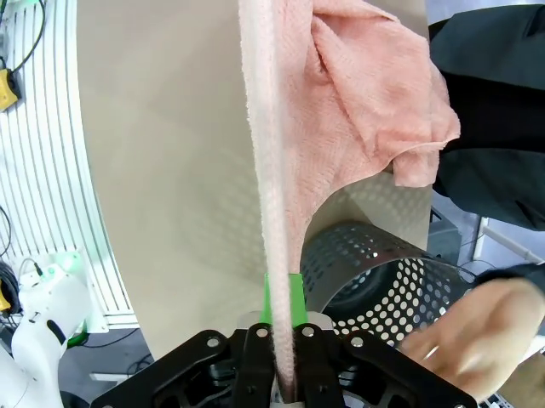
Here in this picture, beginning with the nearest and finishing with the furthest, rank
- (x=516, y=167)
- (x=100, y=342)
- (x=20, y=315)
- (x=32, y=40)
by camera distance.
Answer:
(x=516, y=167) < (x=32, y=40) < (x=20, y=315) < (x=100, y=342)

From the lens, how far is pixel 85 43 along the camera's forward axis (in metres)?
0.369

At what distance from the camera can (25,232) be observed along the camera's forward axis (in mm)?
579

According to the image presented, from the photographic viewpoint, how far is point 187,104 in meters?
0.432

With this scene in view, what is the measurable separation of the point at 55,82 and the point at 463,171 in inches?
32.26

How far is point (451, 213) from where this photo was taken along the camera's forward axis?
1.611 metres

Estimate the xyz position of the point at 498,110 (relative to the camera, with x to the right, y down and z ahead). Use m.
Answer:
(0.327, -0.145, 0.348)

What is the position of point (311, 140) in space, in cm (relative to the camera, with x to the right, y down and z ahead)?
(5.7, -10.4, 45.8)

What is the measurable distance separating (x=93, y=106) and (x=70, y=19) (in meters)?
0.291

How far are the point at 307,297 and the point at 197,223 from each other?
0.705 feet

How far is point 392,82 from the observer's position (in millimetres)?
411

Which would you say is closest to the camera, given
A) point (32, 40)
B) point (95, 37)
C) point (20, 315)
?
point (95, 37)

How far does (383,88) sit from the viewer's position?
42.0 cm

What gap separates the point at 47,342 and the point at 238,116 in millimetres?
551

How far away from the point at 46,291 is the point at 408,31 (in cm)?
85.1

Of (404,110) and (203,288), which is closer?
(404,110)

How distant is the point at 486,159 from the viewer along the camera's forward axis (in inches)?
15.57

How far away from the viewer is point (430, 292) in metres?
0.449

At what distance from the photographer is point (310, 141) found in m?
0.458

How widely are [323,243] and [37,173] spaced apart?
2.068ft

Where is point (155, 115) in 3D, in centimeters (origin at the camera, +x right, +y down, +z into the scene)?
(-17.9, -14.3, 42.9)

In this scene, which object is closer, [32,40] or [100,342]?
[32,40]

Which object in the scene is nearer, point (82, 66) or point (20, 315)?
point (82, 66)
